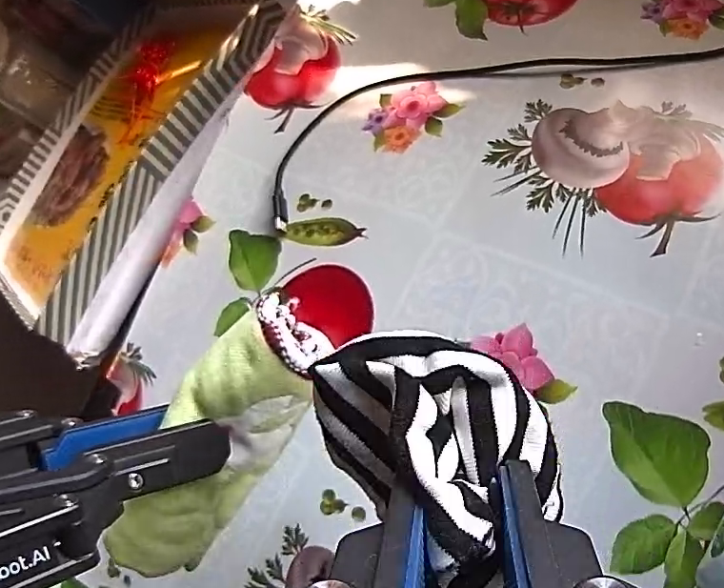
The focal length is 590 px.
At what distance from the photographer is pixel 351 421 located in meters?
0.130

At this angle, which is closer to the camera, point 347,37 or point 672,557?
point 672,557

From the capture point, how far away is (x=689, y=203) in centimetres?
23.7

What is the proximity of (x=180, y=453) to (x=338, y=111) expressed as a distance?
0.834ft

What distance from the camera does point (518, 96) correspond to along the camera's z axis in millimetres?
308

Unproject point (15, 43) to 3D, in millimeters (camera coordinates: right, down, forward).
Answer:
(-398, -279, 531)

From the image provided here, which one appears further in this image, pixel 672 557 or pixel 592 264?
pixel 592 264

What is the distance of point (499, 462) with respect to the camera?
11.0 cm

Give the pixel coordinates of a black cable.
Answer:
[553, 63]

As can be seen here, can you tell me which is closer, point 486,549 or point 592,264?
point 486,549

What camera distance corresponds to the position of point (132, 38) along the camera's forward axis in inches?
22.53

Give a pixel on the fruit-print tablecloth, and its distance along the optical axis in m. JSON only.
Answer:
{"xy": [553, 273], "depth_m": 0.255}

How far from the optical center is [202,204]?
373mm

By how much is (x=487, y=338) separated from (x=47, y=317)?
331mm

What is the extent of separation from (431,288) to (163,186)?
0.855 feet

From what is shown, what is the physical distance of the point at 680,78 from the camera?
26.6 cm

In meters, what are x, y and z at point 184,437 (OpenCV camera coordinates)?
(-0.059, 0.045, 0.181)

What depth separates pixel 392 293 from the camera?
0.958ft

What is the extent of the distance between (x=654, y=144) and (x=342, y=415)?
22.0 cm
